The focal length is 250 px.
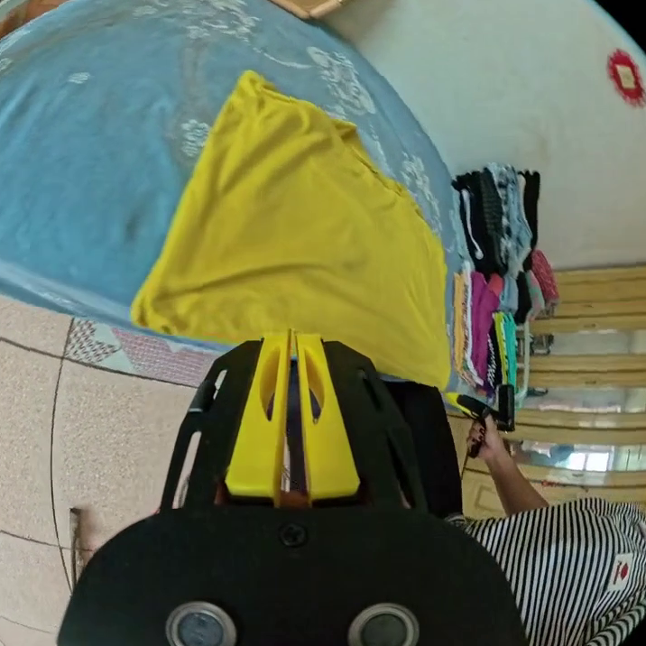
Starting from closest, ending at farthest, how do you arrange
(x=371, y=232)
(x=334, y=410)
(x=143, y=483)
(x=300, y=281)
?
(x=334, y=410) → (x=300, y=281) → (x=371, y=232) → (x=143, y=483)

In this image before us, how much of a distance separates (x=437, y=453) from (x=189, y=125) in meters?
0.713

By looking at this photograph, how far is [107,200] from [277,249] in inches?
7.62

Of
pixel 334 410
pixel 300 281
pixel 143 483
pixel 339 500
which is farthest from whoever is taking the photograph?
pixel 143 483

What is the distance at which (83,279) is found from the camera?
166mm

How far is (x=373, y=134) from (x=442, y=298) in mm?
485

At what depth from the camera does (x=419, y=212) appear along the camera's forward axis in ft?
2.188

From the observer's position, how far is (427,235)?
0.678m

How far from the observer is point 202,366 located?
0.788 metres

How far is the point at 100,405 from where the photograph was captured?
537 mm

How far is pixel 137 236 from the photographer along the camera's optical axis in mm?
192

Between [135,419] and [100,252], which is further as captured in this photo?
[135,419]

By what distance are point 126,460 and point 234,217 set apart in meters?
0.820

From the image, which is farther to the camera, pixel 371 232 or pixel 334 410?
pixel 371 232

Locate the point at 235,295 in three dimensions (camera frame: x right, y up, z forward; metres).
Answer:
(-0.091, 0.030, 0.257)

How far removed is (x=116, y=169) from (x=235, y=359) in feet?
0.811

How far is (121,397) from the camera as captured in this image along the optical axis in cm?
58.7

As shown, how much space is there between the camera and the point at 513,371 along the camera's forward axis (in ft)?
3.149

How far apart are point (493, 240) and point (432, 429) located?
0.829m

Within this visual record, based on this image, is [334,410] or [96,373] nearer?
[334,410]

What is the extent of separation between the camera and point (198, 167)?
8.97 inches

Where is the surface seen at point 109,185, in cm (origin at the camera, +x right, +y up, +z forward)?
(-19.8, 13.8, 16.7)

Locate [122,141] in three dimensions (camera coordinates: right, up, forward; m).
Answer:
(-0.199, 0.197, 0.170)
